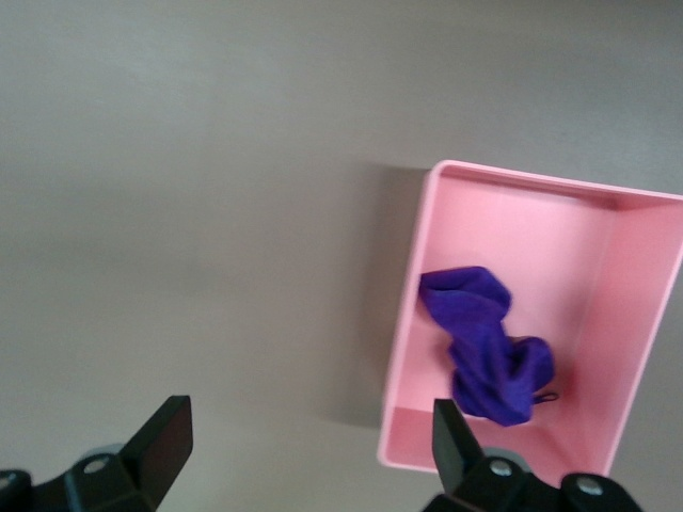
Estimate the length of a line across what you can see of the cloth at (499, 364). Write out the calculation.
True size ≈ 19.5 cm
Endpoints: (466, 267), (519, 423)
Size in the image = √((519 − 466)² + (423 − 267)²) = 165 px
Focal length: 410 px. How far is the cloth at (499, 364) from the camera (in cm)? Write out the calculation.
Distance = focal length × true size ÷ size in the image = 410 × 19.5 ÷ 165 = 48.5 cm
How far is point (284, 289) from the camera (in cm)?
50.2
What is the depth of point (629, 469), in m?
0.540
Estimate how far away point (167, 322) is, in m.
0.518
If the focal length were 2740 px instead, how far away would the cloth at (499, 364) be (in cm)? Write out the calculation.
Distance = focal length × true size ÷ size in the image = 2740 × 19.5 ÷ 165 = 323.8 cm
